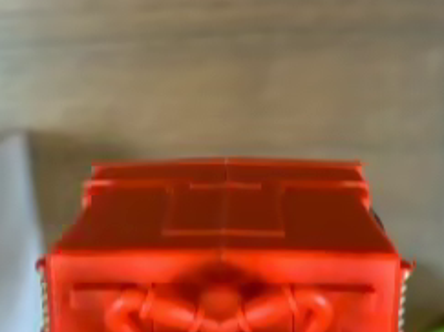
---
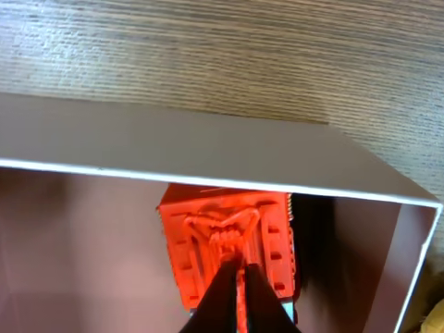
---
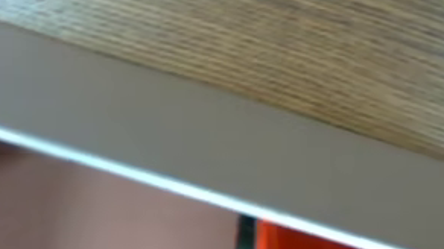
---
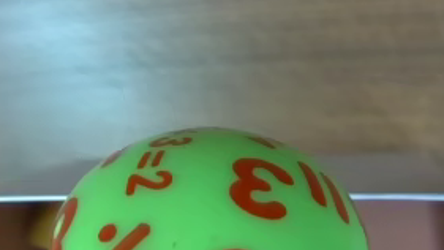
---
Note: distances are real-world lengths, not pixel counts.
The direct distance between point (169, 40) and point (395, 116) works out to 5 in.
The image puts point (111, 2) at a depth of 11 in.
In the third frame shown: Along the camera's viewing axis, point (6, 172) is 7 in out.
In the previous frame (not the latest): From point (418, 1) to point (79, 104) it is 4 in.
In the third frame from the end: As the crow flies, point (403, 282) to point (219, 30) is 5 in.
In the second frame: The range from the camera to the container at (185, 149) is 4 in.
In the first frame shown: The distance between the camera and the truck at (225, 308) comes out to 3 in.
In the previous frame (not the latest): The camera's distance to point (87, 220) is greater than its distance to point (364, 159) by 2 in.
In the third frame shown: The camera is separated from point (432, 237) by 3 in.
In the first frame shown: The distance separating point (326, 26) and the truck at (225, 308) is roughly 10 in.
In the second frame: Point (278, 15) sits 6 in from the camera.
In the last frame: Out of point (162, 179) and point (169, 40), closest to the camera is point (162, 179).
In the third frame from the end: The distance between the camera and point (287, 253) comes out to 4 in.
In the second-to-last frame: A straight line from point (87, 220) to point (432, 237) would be 5 in long.
